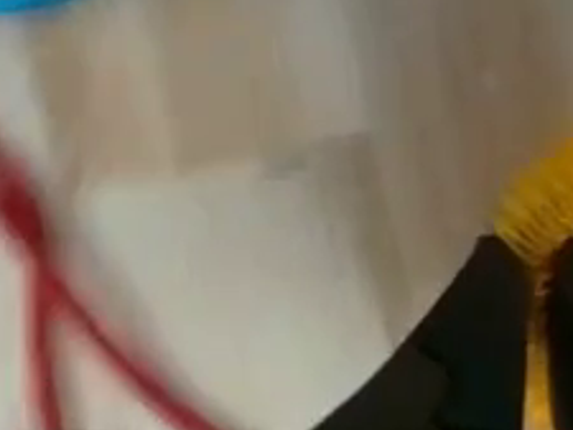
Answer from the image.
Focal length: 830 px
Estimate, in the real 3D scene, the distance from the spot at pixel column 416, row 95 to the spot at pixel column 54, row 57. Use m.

approx. 0.047 m

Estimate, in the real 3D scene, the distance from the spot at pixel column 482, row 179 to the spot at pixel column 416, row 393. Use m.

approx. 0.040 m

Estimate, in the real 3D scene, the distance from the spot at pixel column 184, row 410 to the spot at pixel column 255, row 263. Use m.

approx. 0.025 m

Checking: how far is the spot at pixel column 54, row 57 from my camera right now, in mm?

approx. 112 mm

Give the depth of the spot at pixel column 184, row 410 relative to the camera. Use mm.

approx. 121 mm

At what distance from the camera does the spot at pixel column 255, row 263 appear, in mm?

approx. 111 mm

